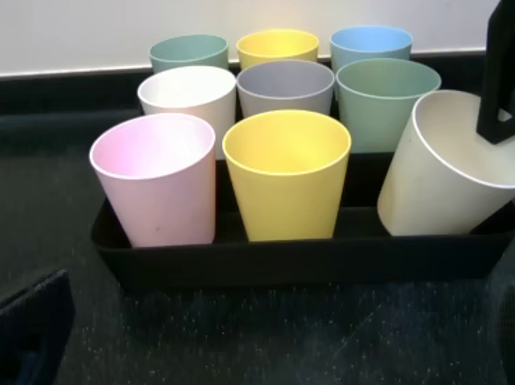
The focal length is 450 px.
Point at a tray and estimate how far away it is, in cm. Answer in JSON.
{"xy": [312, 261], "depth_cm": 27.4}
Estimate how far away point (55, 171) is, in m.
0.428
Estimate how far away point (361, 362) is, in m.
0.242
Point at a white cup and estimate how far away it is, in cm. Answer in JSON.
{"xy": [457, 184], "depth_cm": 23.9}
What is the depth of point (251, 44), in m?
0.460
